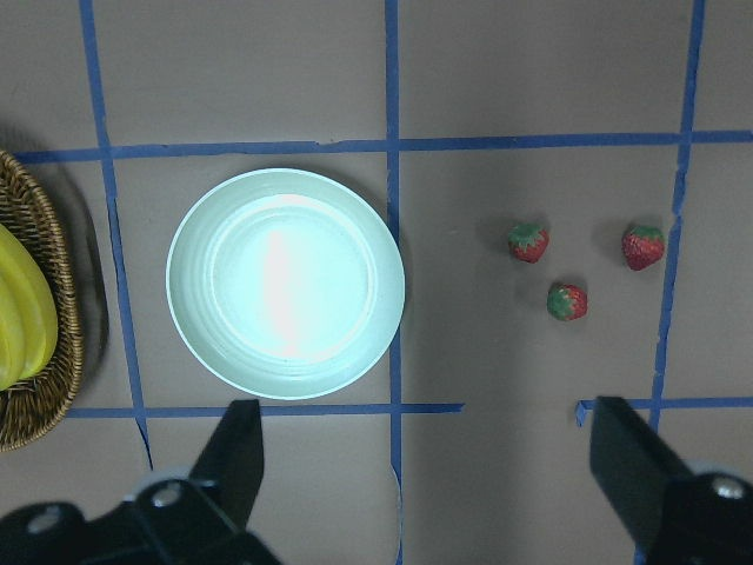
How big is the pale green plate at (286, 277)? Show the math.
True size ≈ 19.5 cm
Edges: (166, 283), (404, 283)
Size in the image = 404 − 166 = 238 px
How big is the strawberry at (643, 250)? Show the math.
True size ≈ 3.4 cm
Edges: (643, 226), (643, 268)
Size in the image = 268 − 226 = 42 px
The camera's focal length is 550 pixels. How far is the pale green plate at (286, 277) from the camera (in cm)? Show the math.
Depth = focal length × true size ÷ size in the image = 550 × 19.5 ÷ 238 = 45.1 cm
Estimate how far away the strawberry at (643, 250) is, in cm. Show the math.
Depth = focal length × true size ÷ size in the image = 550 × 3.4 ÷ 42 = 44.5 cm
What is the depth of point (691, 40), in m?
0.426
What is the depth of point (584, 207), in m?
0.459
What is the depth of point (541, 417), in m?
0.506
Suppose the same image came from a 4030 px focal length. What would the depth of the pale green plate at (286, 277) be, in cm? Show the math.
Depth = focal length × true size ÷ size in the image = 4030 × 19.5 ÷ 238 = 330.2 cm
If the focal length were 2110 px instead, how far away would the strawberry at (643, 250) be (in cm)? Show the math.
Depth = focal length × true size ÷ size in the image = 2110 × 3.4 ÷ 42 = 170.8 cm
